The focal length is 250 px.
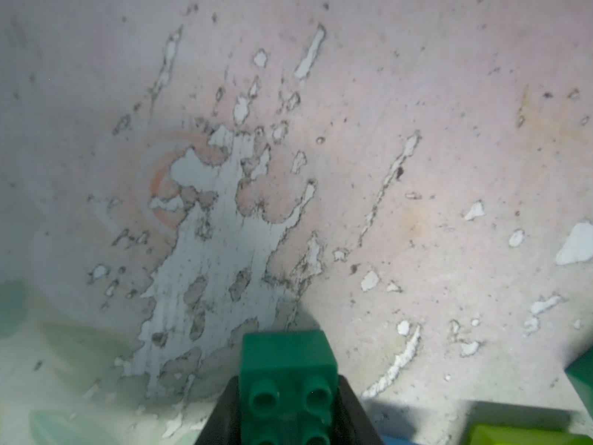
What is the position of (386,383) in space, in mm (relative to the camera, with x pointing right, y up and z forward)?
(39, -66, 105)

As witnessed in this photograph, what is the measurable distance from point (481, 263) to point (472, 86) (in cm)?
6.3

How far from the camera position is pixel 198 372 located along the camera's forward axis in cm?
9.1

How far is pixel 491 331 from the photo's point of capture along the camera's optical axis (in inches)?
4.36

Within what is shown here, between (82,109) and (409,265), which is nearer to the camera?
(82,109)

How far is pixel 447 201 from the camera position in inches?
3.93

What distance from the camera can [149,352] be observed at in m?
0.09

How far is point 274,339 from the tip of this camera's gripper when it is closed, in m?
0.02

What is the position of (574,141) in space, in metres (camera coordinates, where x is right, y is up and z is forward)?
(0.108, 0.029, 0.105)

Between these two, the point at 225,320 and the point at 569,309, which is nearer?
the point at 225,320

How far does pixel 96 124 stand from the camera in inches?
3.04

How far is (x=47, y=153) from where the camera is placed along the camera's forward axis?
0.08m

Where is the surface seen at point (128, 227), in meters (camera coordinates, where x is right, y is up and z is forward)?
(-0.057, -0.002, 0.082)

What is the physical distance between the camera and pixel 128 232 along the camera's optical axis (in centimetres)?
8.2

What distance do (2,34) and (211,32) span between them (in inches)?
2.25

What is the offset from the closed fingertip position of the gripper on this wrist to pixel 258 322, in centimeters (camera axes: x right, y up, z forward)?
(-1.0, 2.2, 0.3)

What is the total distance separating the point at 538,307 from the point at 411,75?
0.11 meters

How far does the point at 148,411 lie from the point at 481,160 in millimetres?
157

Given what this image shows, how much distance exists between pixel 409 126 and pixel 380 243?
0.04 metres

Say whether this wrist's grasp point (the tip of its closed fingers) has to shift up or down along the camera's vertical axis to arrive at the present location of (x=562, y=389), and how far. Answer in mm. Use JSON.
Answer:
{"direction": "down", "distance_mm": 18}

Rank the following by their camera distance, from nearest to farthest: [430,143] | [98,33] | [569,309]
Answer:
[98,33], [430,143], [569,309]

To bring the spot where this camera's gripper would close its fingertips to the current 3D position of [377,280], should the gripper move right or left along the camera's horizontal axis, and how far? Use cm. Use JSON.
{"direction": "right", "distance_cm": 3.7}

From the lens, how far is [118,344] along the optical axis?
0.280ft

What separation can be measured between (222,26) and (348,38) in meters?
0.04

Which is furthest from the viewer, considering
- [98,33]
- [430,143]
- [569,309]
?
[569,309]

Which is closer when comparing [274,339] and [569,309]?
[274,339]

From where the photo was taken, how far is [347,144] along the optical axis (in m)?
0.09
